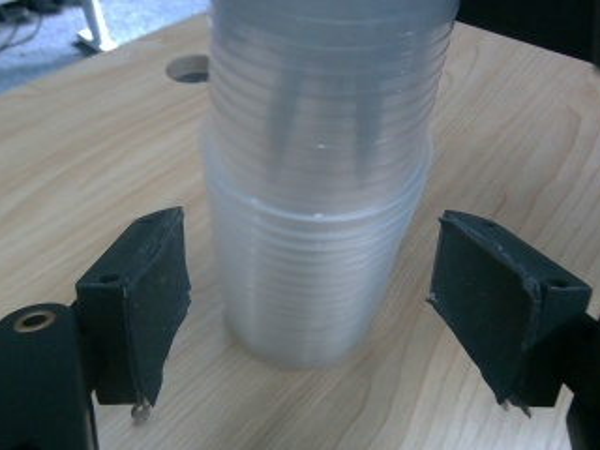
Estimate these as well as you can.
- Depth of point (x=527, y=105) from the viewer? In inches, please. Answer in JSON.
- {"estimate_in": 13.2}
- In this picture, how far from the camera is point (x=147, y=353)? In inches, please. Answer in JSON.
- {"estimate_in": 2.9}
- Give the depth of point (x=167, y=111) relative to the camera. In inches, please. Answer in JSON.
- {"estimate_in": 12.0}
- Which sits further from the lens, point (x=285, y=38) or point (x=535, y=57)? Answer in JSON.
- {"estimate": "point (x=535, y=57)"}
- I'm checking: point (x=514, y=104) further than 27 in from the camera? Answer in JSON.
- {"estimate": false}
